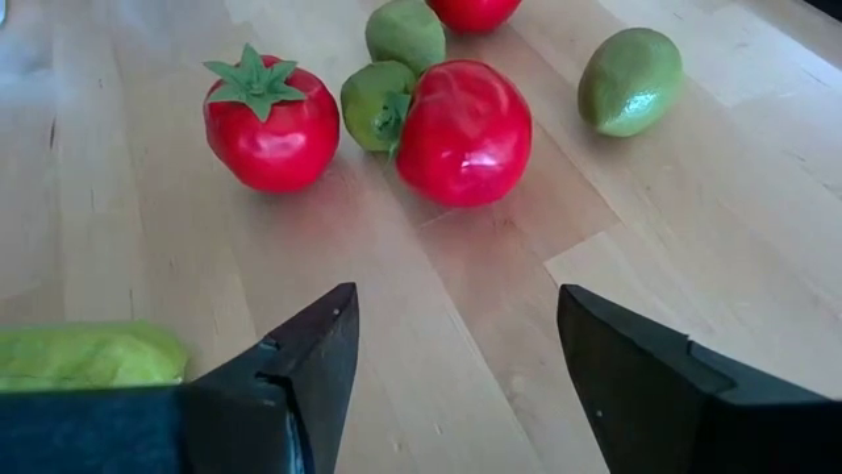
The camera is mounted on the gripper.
**Looking from the camera, on which side of the red tomato at x=466, y=133 would you fail to find the green fruit at x=629, y=84, right or left?**
left

**Counting the green fruit at x=629, y=84 and the red tomato at x=466, y=133, how many lie further left in the image than the red tomato at x=466, y=133: one or none?**
none

